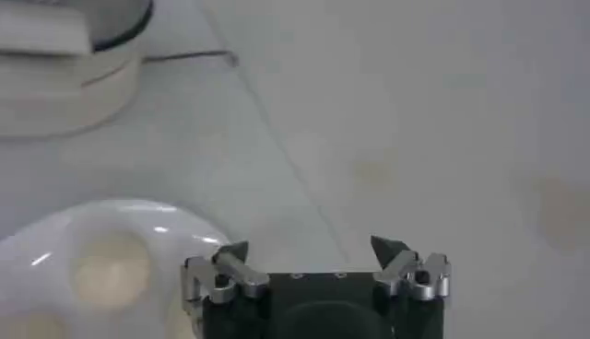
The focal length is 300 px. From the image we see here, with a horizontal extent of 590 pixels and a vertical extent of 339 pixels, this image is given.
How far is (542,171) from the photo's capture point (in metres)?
0.336

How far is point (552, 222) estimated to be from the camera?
0.344 m

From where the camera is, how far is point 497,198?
375mm

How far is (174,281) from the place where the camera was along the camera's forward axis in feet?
1.254

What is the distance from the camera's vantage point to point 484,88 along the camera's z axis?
0.347m

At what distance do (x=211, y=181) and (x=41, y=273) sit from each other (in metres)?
0.244

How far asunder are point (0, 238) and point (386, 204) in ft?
1.627

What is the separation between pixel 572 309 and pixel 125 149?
637 millimetres

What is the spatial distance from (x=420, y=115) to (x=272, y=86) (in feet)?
0.917

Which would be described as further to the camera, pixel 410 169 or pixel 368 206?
pixel 368 206

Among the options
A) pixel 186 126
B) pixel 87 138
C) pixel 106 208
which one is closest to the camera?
pixel 106 208

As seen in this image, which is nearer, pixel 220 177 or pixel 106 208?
pixel 106 208

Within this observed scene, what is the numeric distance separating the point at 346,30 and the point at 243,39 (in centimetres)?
22.7

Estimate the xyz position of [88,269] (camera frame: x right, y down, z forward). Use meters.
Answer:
(-0.241, 0.111, 0.344)

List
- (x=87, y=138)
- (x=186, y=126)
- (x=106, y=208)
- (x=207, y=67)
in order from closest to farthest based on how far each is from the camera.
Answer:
(x=106, y=208)
(x=87, y=138)
(x=186, y=126)
(x=207, y=67)

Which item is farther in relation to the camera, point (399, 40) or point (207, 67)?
point (207, 67)

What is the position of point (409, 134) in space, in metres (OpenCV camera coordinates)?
(0.158, -0.055, 0.422)

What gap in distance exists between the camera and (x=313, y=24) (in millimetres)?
464

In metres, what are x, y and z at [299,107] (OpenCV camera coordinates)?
(0.003, -0.119, 0.539)

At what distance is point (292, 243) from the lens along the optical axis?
0.510 metres

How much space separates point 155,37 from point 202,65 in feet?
0.327

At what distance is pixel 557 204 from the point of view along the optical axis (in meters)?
0.337

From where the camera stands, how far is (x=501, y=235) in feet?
1.264
